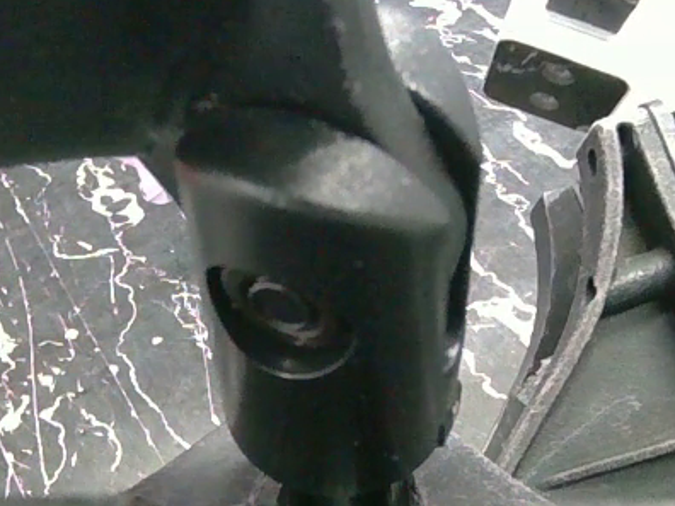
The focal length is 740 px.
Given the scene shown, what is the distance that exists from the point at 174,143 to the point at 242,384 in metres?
0.024

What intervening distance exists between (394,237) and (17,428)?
1.198 feet

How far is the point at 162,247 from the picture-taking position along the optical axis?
0.442 metres

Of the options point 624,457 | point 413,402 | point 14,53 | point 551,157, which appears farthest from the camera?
point 551,157

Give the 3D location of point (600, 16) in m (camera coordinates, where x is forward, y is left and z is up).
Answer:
(0.205, -0.073, 0.066)

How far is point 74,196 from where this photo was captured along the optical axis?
475 millimetres

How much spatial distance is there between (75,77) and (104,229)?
42.4 cm

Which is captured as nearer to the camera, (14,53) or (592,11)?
(14,53)

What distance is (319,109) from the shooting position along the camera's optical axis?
2.13 inches

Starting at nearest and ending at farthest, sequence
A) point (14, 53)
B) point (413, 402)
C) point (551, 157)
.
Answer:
1. point (14, 53)
2. point (413, 402)
3. point (551, 157)

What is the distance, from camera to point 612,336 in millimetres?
170

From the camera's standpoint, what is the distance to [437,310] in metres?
0.064

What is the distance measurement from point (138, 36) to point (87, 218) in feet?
1.422

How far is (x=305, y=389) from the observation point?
67 millimetres

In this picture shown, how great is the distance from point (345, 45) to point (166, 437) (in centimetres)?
33.8

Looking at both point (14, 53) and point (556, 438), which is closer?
point (14, 53)

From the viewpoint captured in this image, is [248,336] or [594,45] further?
[594,45]

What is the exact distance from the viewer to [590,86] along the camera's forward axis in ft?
0.708

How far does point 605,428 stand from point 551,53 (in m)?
0.107

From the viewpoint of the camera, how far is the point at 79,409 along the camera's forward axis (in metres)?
0.375

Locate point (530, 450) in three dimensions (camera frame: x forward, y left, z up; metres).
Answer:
(0.167, -0.045, -0.045)

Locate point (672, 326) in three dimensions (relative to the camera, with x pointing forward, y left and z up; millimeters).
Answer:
(169, -78, -17)

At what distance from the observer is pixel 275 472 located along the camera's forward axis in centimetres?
7.7
